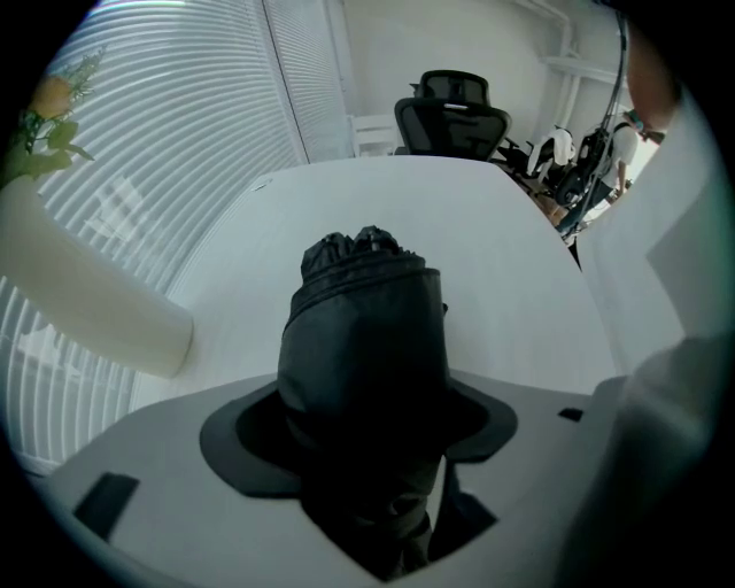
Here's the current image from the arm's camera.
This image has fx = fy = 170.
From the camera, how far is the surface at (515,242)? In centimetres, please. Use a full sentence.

The camera is separated from the surface at (515,242) by 15.9 centimeters.

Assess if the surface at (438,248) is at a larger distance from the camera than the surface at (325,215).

No

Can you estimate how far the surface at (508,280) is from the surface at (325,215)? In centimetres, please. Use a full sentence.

The Euclidean distance from the surface at (325,215) to the surface at (508,280) measures 22.1 centimeters.

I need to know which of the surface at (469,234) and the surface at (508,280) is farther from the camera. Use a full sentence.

Checking the surface at (469,234) against the surface at (508,280), the farther from the camera turns out to be the surface at (469,234).

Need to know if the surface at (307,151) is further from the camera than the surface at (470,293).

Yes

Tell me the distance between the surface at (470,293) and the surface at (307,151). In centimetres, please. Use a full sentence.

Between the surface at (470,293) and the surface at (307,151), the distance is 84.4 centimeters.

